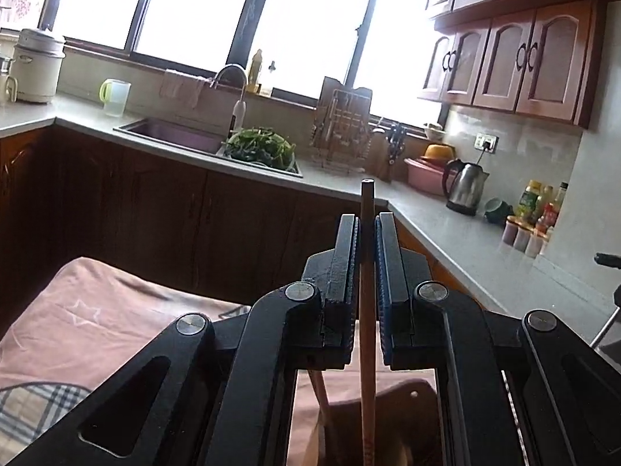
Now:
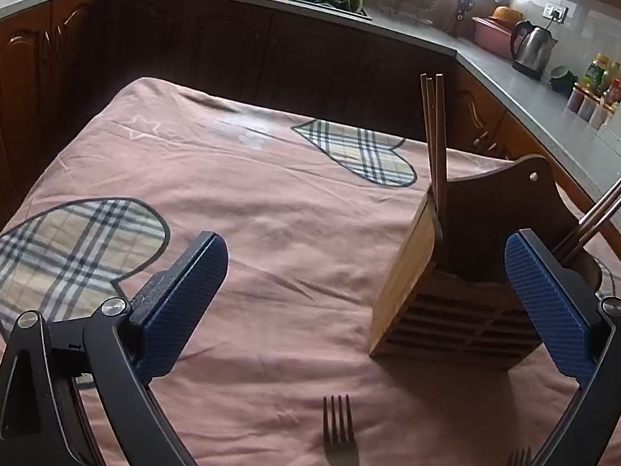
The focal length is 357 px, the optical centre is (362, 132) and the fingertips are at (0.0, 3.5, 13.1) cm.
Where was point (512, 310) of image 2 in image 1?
out of view
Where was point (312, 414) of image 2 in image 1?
out of view
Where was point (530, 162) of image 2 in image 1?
[410, 385]
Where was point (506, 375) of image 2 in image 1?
out of view
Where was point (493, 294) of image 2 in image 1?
out of view
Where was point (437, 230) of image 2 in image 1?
[321, 449]
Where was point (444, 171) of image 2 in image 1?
[327, 400]
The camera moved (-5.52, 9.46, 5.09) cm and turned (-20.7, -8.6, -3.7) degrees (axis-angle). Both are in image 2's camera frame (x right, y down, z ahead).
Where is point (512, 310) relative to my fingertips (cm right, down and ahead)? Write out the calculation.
Match in image 1: out of view, so can't triangulate
Depth ≈ 21.7 cm
Right of the camera ≈ 10.8 cm
Down from the camera ≈ 12.8 cm
From the fingertips = (right, down, depth) − fingertips = (10.8, 12.8, 21.7) − (0.0, 3.5, 13.1) = (10.8, 9.3, 8.6) cm
Between the fingers? no
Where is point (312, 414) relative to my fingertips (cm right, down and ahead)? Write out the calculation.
Match in image 1: out of view, so can't triangulate
Depth ≈ 19.2 cm
Right of the camera ≈ -3.5 cm
Down from the camera ≈ 19.9 cm
From the fingertips = (right, down, depth) − fingertips = (-3.5, 19.9, 19.2) − (0.0, 3.5, 13.1) = (-3.5, 16.4, 6.1) cm
Between the fingers? no
